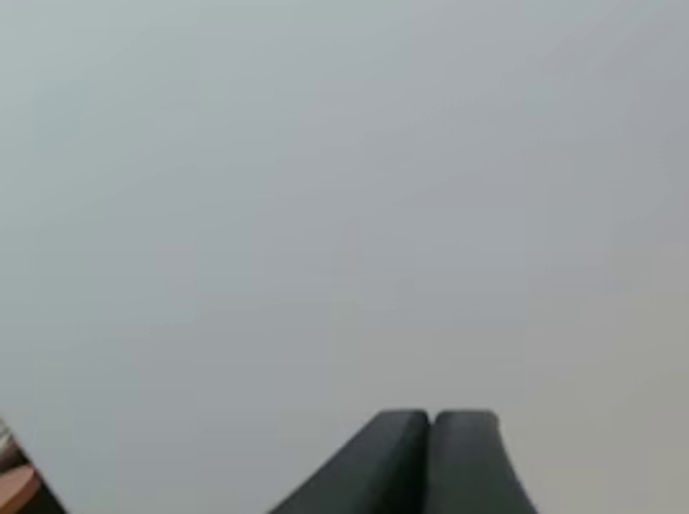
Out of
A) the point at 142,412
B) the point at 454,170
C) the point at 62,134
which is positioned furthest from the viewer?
the point at 142,412

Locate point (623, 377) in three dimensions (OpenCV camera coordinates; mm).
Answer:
(147, 64, 515)

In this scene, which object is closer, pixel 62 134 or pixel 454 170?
pixel 454 170

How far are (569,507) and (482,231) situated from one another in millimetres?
168

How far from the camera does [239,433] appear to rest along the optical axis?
60.0 centimetres

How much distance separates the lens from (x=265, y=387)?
0.584 meters

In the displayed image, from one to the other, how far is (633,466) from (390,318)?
155 millimetres

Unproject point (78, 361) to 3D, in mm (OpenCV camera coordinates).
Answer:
(-149, 59, 614)

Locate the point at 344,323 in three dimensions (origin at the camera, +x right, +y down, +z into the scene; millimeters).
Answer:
(2, 36, 555)

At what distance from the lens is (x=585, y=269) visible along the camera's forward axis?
50.2 cm

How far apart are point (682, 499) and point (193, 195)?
0.311 meters

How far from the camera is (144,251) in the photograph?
57.4 cm

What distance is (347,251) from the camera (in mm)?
539

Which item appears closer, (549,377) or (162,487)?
(549,377)

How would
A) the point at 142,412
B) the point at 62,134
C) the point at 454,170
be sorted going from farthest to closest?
the point at 142,412 → the point at 62,134 → the point at 454,170

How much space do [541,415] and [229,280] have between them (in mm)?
185

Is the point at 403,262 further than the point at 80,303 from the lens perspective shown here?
No

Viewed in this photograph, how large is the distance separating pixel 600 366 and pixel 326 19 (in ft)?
0.748

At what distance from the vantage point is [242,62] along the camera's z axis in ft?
1.699

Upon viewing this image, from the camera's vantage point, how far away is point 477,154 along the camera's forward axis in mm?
498

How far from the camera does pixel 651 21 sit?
44.9 cm

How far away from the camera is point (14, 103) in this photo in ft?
1.857

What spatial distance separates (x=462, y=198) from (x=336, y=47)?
9.8cm
